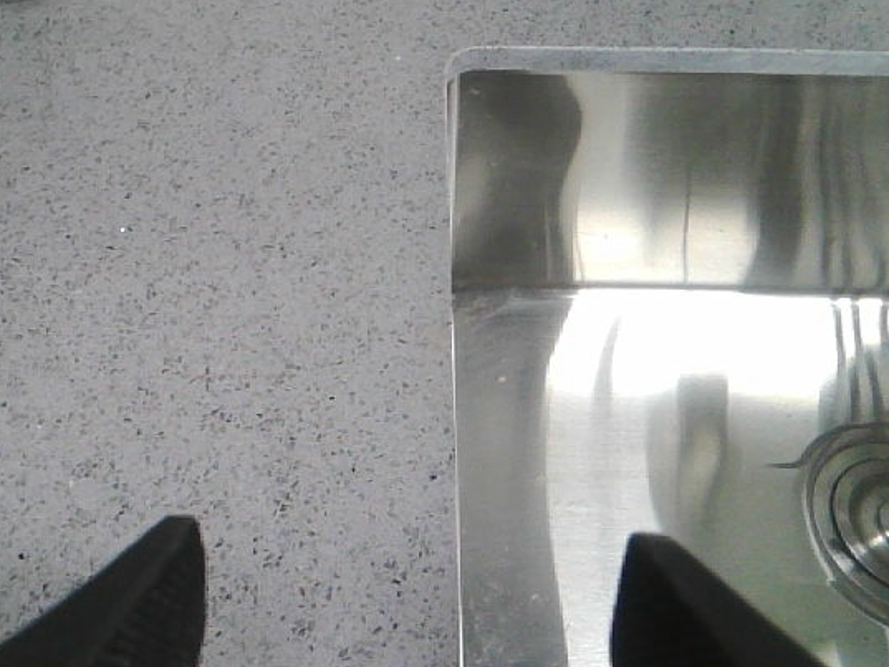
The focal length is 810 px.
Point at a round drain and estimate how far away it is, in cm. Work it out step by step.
Location: (861, 497)
Opposite edges: (862, 426), (862, 608)
Size in pixels = 608 - 426 = 182 px
Actual size ≈ 11.8 cm
Distance = focal length × actual size / size in pixels = 810 × 11.8 / 182 = 52.5 cm
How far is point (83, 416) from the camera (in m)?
0.303
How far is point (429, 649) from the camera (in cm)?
26.0
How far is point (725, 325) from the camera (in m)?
0.559
